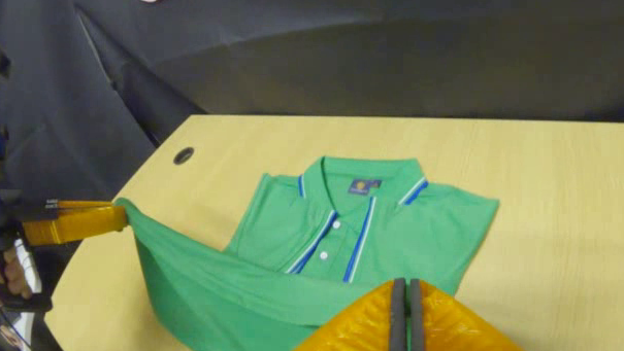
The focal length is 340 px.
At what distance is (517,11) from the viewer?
0.916 ft

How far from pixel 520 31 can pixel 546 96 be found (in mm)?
118

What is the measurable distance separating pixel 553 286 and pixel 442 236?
0.441 feet

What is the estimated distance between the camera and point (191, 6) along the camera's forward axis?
0.516 metres

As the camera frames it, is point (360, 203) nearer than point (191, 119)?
Yes

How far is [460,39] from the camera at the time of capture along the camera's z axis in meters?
0.350

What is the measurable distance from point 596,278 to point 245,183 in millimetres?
501

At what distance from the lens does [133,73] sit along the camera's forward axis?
78.1 cm

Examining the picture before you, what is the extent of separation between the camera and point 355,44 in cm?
43.6

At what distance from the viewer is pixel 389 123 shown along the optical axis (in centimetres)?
52.0

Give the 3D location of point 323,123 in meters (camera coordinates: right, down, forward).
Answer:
(0.019, -0.106, 0.590)

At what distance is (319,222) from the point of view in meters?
0.413

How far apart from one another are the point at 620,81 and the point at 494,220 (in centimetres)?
27.3

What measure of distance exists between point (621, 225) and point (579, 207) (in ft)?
0.192

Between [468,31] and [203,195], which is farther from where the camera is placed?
[203,195]

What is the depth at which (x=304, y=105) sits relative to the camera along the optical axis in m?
0.604

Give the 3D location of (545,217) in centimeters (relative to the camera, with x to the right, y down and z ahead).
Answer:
(24.6, 6.0, 29.2)

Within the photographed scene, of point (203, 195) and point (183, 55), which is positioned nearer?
point (203, 195)

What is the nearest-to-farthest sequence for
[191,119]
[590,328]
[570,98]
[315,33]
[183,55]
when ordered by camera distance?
1. [590,328]
2. [570,98]
3. [315,33]
4. [183,55]
5. [191,119]

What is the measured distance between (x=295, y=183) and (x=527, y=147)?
1.094 ft

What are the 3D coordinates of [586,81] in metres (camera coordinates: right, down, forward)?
(0.344, -0.132, 0.299)

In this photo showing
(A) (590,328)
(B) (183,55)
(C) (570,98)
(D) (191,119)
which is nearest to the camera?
(A) (590,328)

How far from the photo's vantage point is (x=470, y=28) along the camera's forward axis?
1.080 ft
